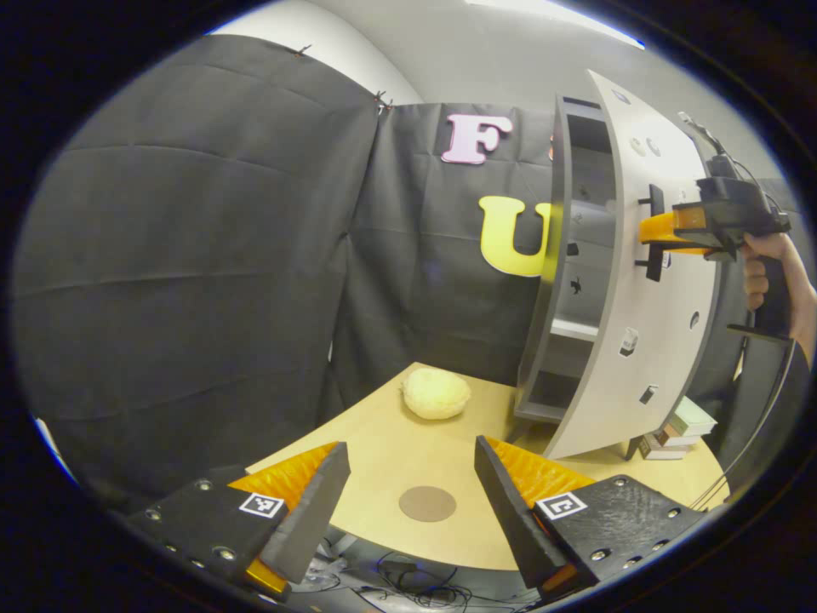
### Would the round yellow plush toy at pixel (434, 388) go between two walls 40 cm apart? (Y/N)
Y.

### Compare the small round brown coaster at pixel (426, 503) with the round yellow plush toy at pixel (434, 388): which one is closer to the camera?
The small round brown coaster, I think.

